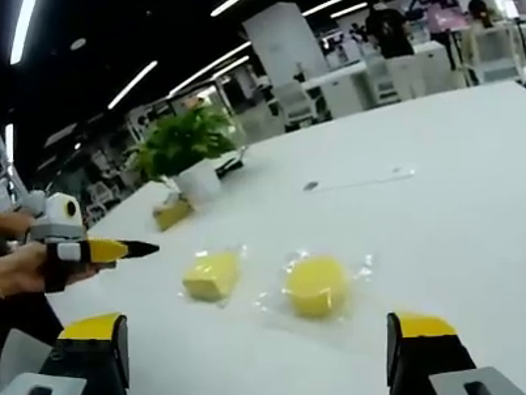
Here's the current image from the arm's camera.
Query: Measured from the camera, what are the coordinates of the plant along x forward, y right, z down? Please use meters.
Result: (0.884, -0.212, -0.198)
